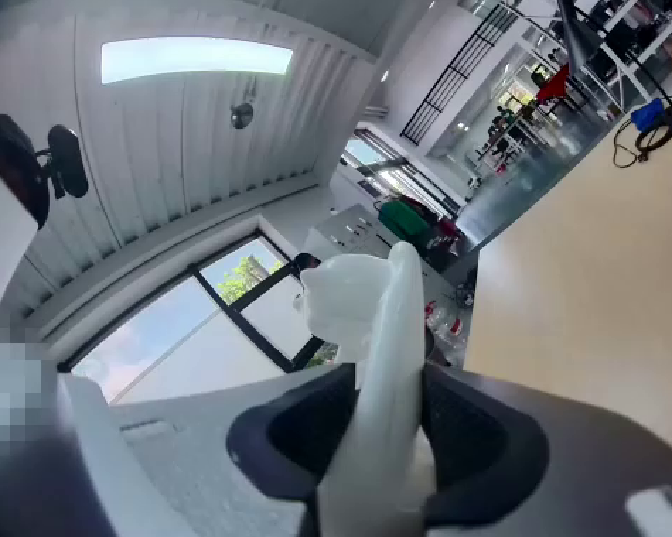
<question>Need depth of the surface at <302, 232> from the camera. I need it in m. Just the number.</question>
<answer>2.627</answer>
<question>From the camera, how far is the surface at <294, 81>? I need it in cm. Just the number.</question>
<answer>167.7</answer>
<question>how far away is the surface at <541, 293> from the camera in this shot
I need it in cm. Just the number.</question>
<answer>37.2</answer>
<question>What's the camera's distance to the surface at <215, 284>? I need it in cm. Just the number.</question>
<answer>219.4</answer>
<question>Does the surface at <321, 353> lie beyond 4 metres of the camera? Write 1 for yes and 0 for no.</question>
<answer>0</answer>
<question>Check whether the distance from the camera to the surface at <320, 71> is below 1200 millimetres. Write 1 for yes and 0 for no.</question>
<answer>0</answer>
